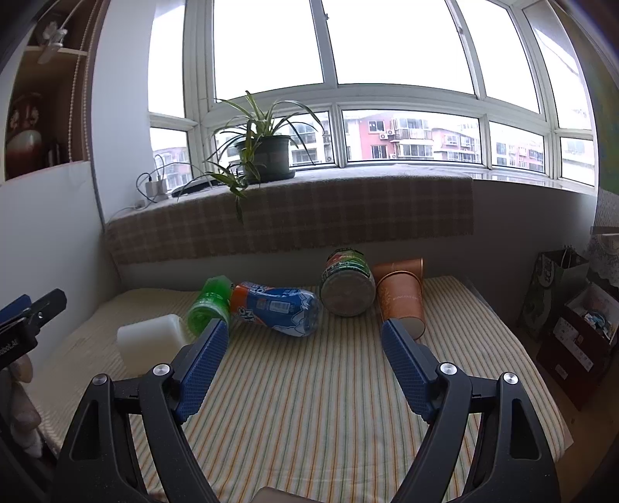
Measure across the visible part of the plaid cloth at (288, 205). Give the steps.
Real size ≈ 13.4 cm
Opposite edges: (286, 180), (292, 249)
Apparent size = sqrt((292 - 286)^2 + (249 - 180)^2) = 69 px
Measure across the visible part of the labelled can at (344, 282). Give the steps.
Real size ≈ 7.7 cm
Opposite edges: (321, 280), (375, 285)
Apparent size = sqrt((375 - 321)^2 + (285 - 280)^2) = 54 px
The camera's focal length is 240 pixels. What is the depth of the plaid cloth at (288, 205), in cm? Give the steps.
Depth = focal length * real size / apparent size = 240 * 13.4 / 69 = 46.6 cm
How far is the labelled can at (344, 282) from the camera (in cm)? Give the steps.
Depth = focal length * real size / apparent size = 240 * 7.7 / 54 = 34.2 cm
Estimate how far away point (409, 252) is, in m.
0.46
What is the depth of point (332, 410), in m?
0.21
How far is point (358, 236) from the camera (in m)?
0.45
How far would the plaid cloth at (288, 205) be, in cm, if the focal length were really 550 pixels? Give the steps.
Depth = focal length * real size / apparent size = 550 * 13.4 / 69 = 106.8 cm
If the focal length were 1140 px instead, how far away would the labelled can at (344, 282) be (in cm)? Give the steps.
Depth = focal length * real size / apparent size = 1140 * 7.7 / 54 = 162.6 cm
